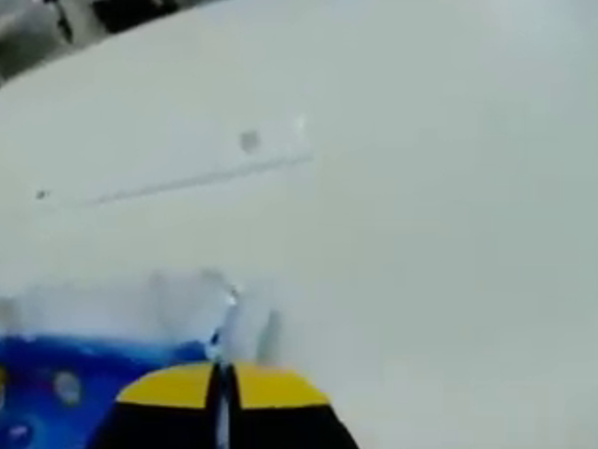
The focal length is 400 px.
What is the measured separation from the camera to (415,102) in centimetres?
29.1

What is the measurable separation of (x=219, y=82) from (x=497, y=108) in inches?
10.84

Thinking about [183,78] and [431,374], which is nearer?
[431,374]

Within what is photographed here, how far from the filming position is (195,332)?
143 millimetres

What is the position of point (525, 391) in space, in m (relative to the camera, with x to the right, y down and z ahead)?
(0.095, 0.068, 0.134)

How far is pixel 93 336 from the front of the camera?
144 millimetres

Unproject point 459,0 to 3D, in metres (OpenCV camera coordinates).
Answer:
(0.229, -0.284, 0.443)

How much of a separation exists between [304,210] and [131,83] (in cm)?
36.4

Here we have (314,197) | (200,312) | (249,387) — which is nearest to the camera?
(249,387)

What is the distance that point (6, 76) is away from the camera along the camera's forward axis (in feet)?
5.10

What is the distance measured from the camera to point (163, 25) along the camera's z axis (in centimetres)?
68.0

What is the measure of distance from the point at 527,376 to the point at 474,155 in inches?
5.63

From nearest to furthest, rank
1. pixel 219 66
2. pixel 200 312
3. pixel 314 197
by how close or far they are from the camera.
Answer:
pixel 200 312 < pixel 314 197 < pixel 219 66

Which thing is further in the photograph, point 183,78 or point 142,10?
point 142,10

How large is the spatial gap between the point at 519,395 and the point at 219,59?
1.474 ft

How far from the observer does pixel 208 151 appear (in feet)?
0.98

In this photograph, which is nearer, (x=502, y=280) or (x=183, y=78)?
(x=502, y=280)

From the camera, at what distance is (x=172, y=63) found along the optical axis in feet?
1.58

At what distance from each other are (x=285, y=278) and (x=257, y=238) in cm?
3.5

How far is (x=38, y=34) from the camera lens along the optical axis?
1579 mm

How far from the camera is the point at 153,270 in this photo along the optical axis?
0.22m

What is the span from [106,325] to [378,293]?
0.12 m

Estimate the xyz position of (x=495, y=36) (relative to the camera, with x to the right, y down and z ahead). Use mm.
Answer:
(216, -185, 351)
